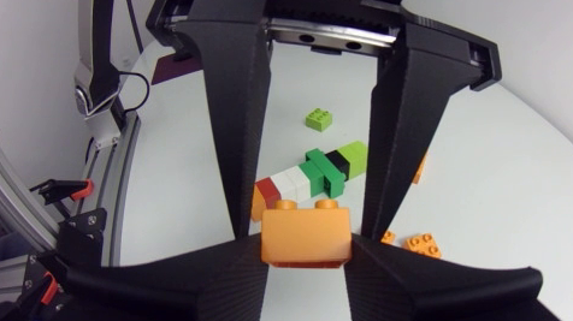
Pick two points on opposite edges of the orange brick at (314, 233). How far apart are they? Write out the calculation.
Actual span ~ 3.3 cm
Endpoints: (261, 233), (350, 233)
Span in pixels = 350 - 261 = 89 px
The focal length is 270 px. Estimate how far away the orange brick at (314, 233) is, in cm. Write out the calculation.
Distance = focal length * actual span / span in pixels = 270 * 3.3 / 89 = 10.0 cm
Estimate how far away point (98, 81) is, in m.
0.337
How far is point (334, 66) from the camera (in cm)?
63.0
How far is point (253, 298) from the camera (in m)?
0.083
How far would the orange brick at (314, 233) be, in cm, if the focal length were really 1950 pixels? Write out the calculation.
Distance = focal length * actual span / span in pixels = 1950 * 3.3 / 89 = 72.3 cm
